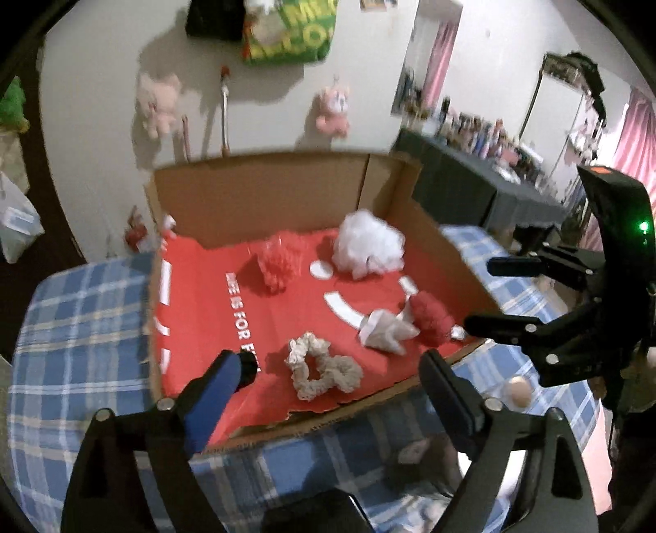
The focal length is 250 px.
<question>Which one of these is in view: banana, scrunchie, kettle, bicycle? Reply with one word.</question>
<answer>Scrunchie</answer>
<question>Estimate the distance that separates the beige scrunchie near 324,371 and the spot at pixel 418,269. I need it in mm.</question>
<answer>223</answer>
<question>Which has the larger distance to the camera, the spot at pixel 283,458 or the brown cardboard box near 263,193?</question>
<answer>brown cardboard box near 263,193</answer>
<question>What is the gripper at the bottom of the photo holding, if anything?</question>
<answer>Nothing, its jaws are open</answer>
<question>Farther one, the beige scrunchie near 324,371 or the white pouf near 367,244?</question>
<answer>white pouf</answer>
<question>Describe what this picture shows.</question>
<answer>An open cardboard box with a red lining holds a scrunchie and fluffy red and white items on a blue plaid cloth, with black grippers around it.</answer>
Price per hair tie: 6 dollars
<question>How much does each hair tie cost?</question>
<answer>Each hair tie costs 6 dollars.</answer>
